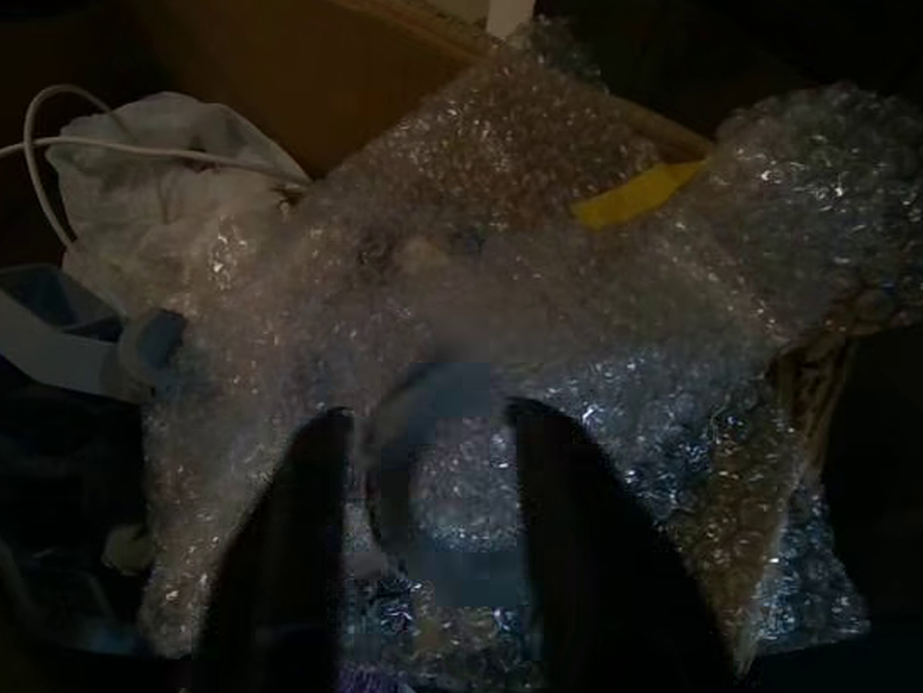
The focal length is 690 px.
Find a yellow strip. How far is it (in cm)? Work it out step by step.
Position in the image: (635, 190)
Edge pixels: (582, 223), (705, 162)
Size in pixels = sqrt((705 - 582)^2 + (223 - 162)^2) = 137 px
True size: about 4.4 cm
Distance = focal length * true size / size in pixels = 690 * 4.4 / 137 = 22.2 cm
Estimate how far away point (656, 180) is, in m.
0.230
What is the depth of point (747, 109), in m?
0.222
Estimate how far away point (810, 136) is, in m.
0.199
